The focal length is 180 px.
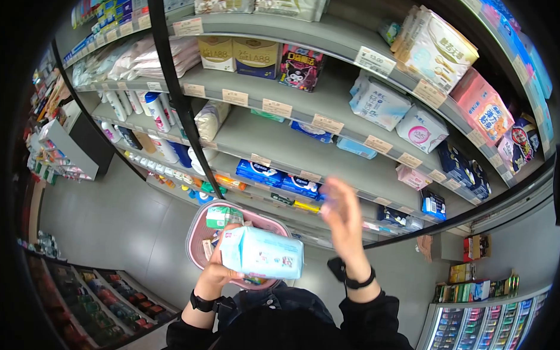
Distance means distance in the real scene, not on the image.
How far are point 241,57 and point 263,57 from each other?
4.8 cm

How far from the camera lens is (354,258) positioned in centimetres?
27.0

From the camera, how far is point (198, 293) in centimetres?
29.3

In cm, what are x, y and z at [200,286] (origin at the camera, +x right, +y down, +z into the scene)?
(-16.2, 21.9, 29.1)

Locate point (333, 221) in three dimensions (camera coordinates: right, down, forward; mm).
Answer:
(81, 69, 261)

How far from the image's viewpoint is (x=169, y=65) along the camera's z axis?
0.258 m

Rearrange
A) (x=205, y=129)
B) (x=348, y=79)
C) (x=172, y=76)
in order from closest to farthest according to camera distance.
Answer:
(x=172, y=76), (x=348, y=79), (x=205, y=129)

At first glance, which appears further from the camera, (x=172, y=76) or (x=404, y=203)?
(x=404, y=203)

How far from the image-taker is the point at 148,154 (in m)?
0.773

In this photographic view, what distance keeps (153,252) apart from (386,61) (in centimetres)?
176.1

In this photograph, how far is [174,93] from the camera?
0.315m

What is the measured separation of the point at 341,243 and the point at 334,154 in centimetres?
33.9

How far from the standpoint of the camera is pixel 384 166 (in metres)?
0.541

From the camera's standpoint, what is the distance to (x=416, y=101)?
28.0 cm

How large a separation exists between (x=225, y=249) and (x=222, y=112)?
383 millimetres

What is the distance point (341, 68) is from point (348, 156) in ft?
0.879

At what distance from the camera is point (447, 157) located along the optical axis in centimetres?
29.8

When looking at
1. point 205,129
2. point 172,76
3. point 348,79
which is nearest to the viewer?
point 172,76

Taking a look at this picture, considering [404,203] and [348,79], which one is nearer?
[348,79]

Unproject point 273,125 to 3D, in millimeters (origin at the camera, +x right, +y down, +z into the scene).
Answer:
(-20, -156, 562)

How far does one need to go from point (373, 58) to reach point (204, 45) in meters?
0.339

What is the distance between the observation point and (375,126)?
33.2 centimetres
